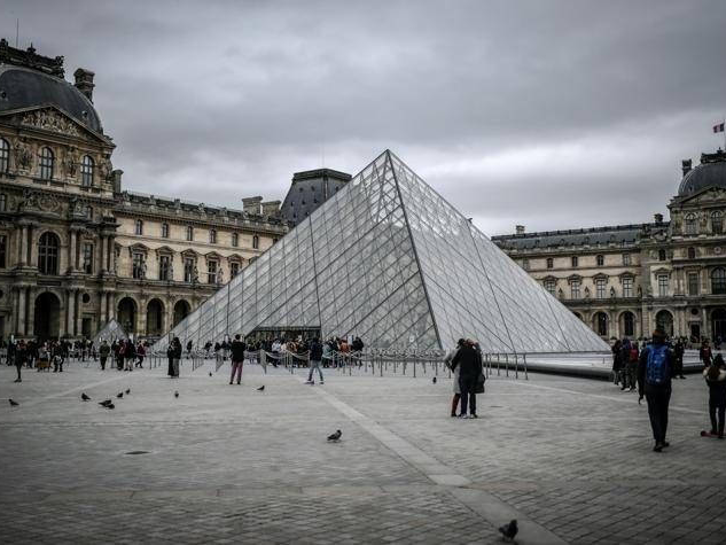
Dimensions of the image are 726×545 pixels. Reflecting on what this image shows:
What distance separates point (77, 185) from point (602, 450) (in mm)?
50074

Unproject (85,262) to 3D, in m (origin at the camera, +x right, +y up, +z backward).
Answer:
(-19.68, 0.73, -52.27)

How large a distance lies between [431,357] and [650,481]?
17.5 m

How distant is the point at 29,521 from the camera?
495 cm

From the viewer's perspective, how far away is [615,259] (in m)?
76.7

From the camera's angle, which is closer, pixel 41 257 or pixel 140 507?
pixel 140 507

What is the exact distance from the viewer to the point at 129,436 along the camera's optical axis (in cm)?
884

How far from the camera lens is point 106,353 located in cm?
2771

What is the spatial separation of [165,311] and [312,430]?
5321 cm

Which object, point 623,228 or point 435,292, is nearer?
point 435,292

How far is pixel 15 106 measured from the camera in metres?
48.7

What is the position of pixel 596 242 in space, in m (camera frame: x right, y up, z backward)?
(24.81, 3.16, -78.31)

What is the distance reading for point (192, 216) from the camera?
6275 cm

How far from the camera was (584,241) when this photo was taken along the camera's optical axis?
79.6 metres

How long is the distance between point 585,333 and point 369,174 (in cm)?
1256

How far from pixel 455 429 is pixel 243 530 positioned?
17.0 feet

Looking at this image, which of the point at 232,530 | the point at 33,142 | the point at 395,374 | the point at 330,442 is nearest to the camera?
the point at 232,530

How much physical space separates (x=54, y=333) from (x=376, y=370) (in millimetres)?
33129

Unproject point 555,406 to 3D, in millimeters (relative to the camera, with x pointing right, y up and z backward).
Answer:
(3223, -2245, -12351)

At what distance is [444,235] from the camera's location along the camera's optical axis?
31649 millimetres

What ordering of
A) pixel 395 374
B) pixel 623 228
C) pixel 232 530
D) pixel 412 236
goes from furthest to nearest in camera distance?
pixel 623 228
pixel 412 236
pixel 395 374
pixel 232 530

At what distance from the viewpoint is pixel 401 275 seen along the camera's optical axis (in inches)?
1079

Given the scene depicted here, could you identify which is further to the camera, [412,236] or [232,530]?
[412,236]
